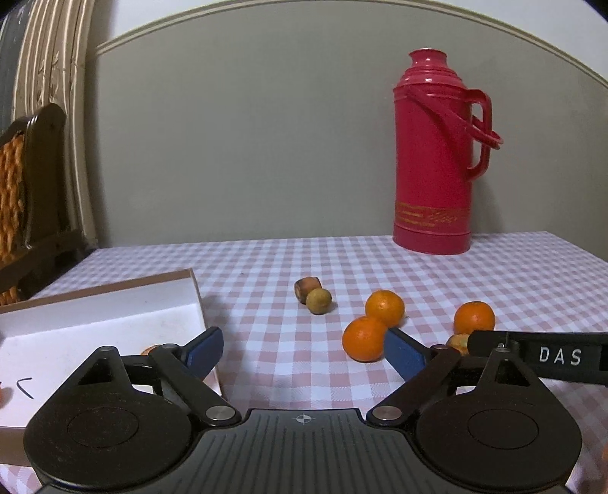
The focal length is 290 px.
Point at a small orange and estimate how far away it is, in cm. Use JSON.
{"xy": [364, 335], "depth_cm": 21.1}
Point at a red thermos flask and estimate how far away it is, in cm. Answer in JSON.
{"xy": [436, 125], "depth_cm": 36.6}
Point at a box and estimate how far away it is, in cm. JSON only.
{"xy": [66, 318], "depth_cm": 24.4}
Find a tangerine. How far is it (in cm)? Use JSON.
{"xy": [385, 306], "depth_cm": 25.0}
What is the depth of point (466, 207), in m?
0.417
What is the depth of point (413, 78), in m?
0.368
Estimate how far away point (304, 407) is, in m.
0.177
